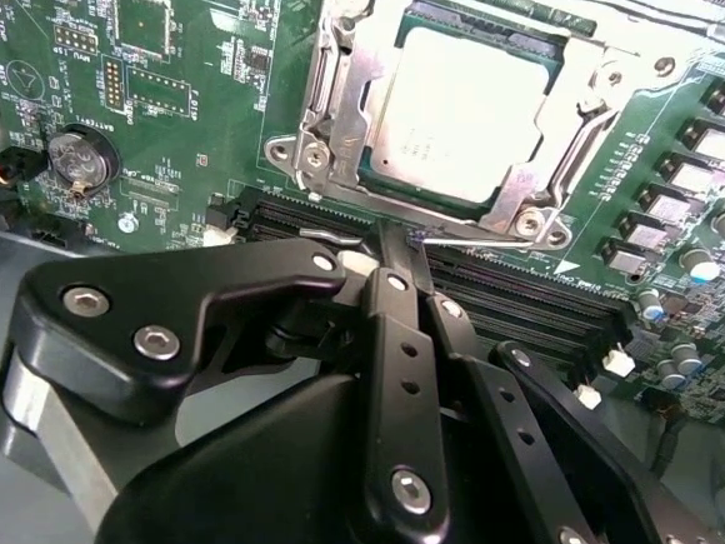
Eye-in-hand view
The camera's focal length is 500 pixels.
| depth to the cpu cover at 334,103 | 14.0 centimetres |
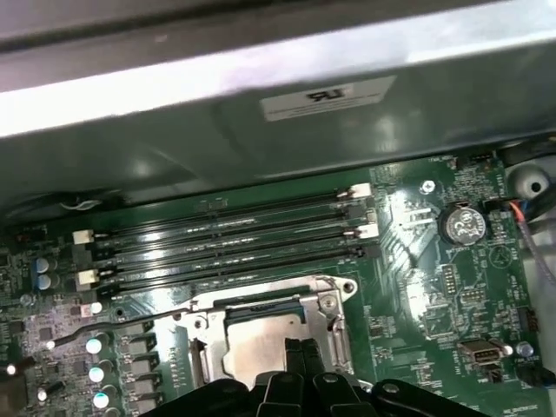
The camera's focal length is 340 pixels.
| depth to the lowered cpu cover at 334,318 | 18.0 centimetres |
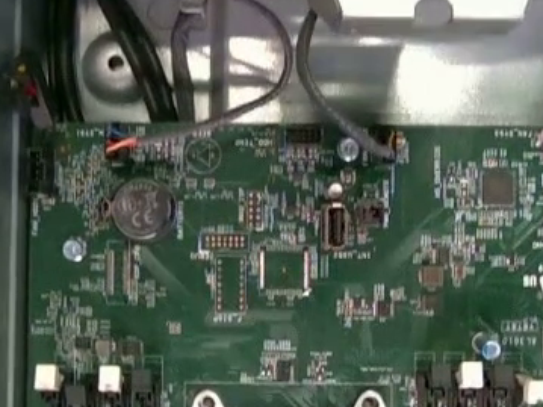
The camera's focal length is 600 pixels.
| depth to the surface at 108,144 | 18.9 centimetres |
